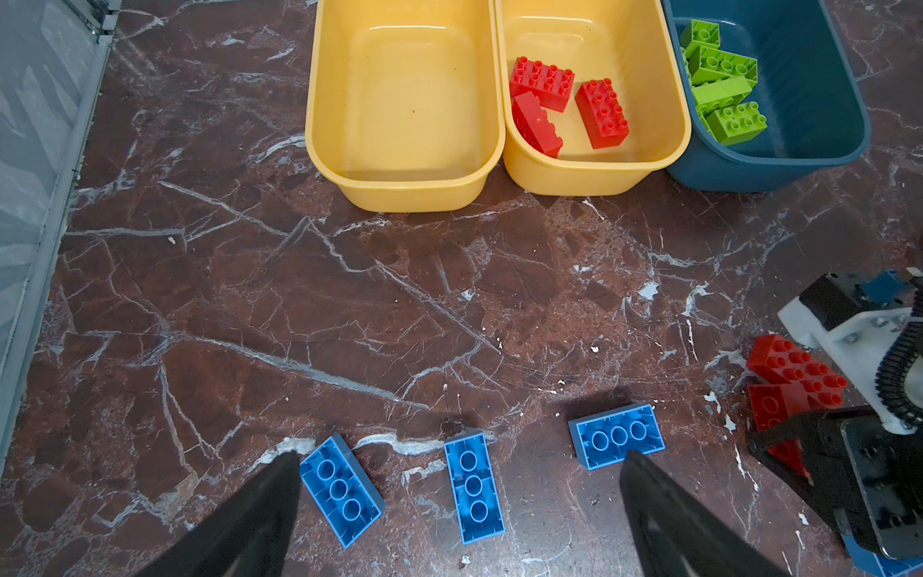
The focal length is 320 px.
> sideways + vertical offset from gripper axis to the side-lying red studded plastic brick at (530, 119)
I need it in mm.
Aligning the claw with the side-lying red studded plastic brick at (530, 119) in the gripper's own frame takes 72 mm to the right and 83 mm up.
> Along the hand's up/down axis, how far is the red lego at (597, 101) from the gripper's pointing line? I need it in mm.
Estimate: 98 mm up.
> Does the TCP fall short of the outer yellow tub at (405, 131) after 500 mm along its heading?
no
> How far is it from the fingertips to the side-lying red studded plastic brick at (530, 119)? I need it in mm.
Approximately 304 mm.
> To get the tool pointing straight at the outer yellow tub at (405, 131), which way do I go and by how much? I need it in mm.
Move 52 mm to the left and 72 mm up.
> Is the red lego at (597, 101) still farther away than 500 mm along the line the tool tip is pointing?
no
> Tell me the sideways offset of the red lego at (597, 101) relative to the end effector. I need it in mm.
Probably 146 mm to the right.
